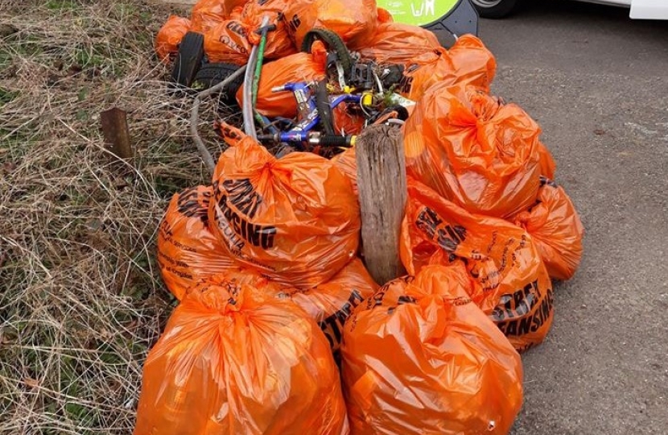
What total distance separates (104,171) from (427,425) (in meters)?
2.09

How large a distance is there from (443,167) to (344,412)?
1.21 meters

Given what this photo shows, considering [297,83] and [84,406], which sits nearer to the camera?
[84,406]

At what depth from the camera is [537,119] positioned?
177 inches

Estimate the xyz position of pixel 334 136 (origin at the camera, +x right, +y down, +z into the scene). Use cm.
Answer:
(0, -42, 324)

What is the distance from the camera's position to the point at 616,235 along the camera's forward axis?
338cm

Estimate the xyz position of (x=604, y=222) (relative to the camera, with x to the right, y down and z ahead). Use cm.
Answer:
(150, 3, 346)

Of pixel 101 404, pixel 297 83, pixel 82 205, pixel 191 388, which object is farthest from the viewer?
pixel 297 83

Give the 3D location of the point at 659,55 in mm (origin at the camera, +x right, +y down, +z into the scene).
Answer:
(2842, -1416, 5434)

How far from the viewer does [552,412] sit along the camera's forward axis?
8.16ft

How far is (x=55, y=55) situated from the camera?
433 centimetres

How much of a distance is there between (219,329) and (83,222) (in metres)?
1.30

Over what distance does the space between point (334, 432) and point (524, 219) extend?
1434mm

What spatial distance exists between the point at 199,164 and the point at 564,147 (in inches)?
94.0

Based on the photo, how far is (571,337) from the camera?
111 inches

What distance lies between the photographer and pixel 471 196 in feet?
9.08

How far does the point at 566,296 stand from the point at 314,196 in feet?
4.58

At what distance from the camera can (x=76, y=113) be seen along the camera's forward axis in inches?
144

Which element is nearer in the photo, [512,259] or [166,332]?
[166,332]

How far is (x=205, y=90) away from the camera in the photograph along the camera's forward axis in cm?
396

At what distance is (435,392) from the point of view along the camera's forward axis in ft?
6.80

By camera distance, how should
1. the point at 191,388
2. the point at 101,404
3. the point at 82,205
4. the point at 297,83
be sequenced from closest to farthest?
the point at 191,388 < the point at 101,404 < the point at 82,205 < the point at 297,83
